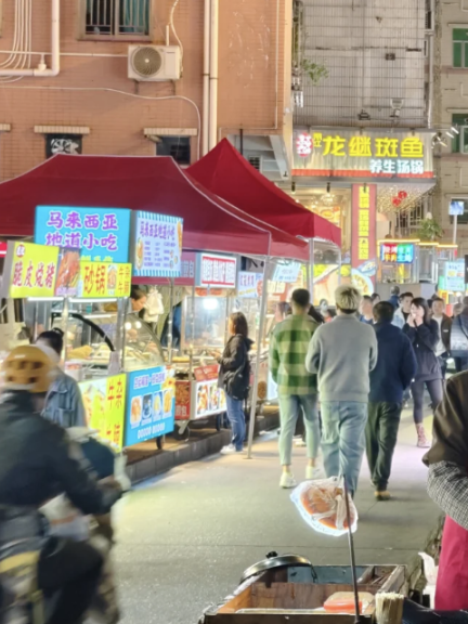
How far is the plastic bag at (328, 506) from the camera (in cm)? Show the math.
Edge pixels: (292, 502), (353, 502)
Real size ≈ 28.3 cm
Size in pixels = 353 − 292 = 61 px
Focal length ≈ 1110 px
Distance from the camera = focal length × real size / size in pixels = 1110 × 28.3 / 61 = 515.0 cm
